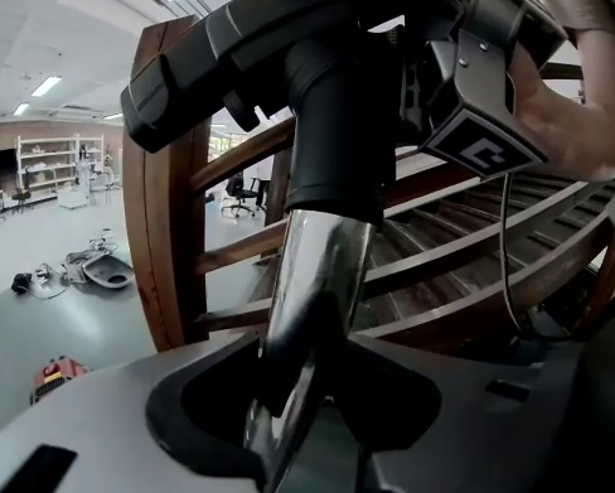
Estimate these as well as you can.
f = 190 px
Prompt: For this image, determine the depth of the point at 130,182. Tell me briefly.
Response: The camera is separated from the point at 130,182 by 12.5 inches.

Prompt: Can you tell if the point at 206,333 is closer to the camera than the point at 144,336?
Response: yes

Prompt: What's the distance between the point at 144,336 and the point at 130,182? Tell me briefly.
Response: Measured in 3D, the distance from the point at 144,336 to the point at 130,182 is 39.3 inches.

Prompt: What's the 3D distance the point at 395,329 to the point at 413,344? Tell me briefly.
Response: The point at 413,344 lies at a distance from the point at 395,329 of about 4.2 inches.

Prompt: From where this photo was taken, how far away is the point at 413,344? Tell me briefly.
Response: In this image, the depth of the point at 413,344 is roughly 23.7 inches.

Prompt: From the camera's viewpoint, is the point at 395,329 closer in than the point at 150,341?
Response: yes

